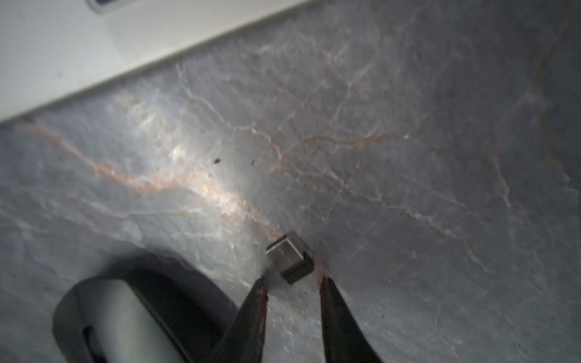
Would lining up on the flat black mouse at pixel (103, 320) mean heading right? No.
does the wireless mouse receiver at pixel (290, 257) fall within 30 millimetres of gripper tips Yes.
